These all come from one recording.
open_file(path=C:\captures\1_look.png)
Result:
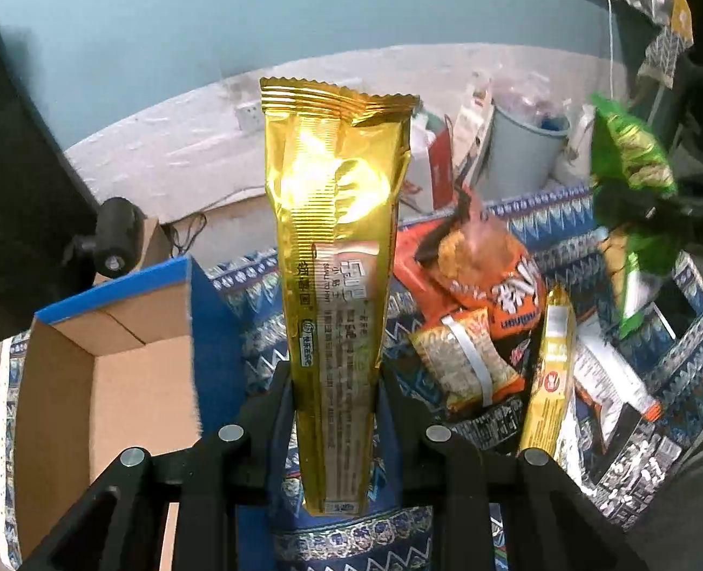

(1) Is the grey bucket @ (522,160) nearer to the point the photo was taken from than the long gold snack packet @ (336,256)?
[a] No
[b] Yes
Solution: [a]
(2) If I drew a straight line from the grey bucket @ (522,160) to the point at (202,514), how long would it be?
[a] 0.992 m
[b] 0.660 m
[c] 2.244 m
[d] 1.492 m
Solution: [a]
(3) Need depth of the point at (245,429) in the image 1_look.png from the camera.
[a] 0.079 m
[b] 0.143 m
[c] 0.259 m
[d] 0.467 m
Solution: [a]
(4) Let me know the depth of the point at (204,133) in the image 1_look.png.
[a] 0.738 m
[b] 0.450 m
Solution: [a]
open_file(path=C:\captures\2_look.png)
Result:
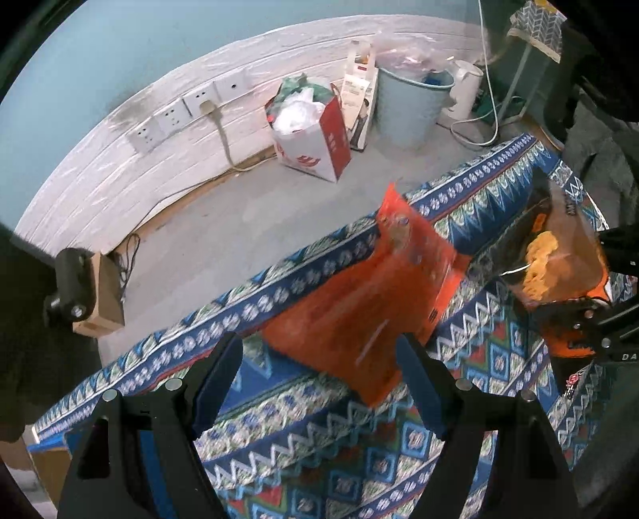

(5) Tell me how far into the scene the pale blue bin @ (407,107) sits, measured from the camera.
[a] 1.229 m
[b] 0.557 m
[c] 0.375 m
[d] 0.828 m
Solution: [b]
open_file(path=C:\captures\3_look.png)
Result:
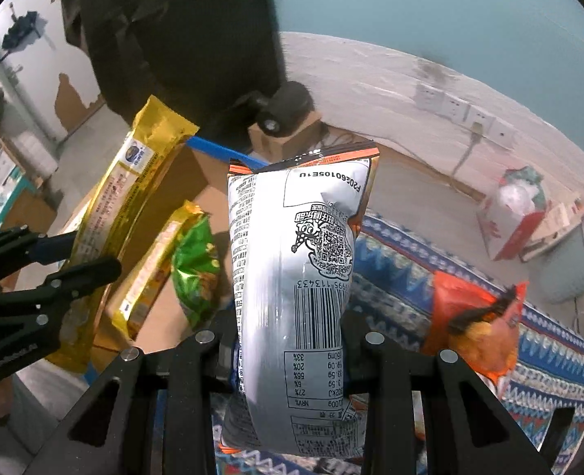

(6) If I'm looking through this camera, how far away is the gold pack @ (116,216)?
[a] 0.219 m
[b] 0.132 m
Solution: [b]
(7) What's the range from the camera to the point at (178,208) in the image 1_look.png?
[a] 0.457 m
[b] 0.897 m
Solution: [b]
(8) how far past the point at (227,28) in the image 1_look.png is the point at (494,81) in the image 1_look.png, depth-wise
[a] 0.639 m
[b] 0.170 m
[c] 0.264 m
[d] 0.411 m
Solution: [b]
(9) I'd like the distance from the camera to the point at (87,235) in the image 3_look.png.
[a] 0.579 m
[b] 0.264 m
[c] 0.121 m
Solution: [c]
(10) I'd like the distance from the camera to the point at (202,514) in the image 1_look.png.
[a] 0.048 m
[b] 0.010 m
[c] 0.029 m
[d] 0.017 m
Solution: [a]
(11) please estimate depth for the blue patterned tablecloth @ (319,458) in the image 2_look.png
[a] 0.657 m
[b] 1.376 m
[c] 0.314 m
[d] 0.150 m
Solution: [d]
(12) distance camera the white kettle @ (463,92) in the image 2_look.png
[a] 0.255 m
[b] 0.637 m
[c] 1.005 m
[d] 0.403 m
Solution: [b]
